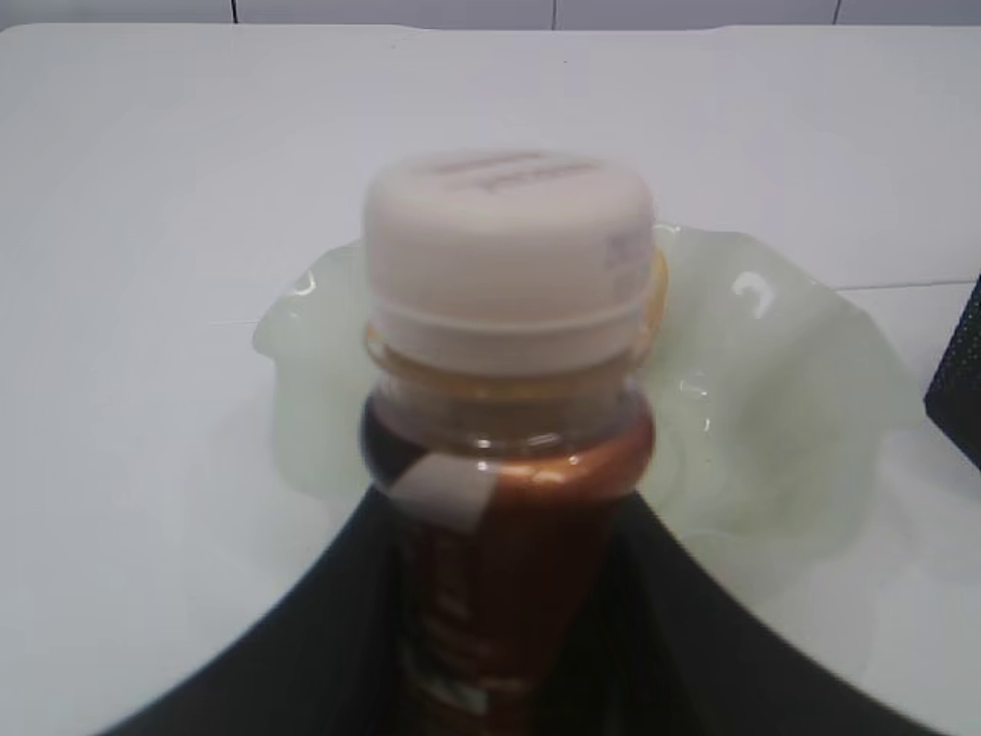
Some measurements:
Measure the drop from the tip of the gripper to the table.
10.4 cm
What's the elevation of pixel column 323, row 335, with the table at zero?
4.4 cm
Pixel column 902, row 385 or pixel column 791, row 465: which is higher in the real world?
Pixel column 902, row 385
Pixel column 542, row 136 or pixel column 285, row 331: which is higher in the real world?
Pixel column 285, row 331
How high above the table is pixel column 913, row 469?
0.0 cm
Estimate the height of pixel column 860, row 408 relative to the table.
4.3 cm
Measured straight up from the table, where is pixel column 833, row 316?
5.2 cm
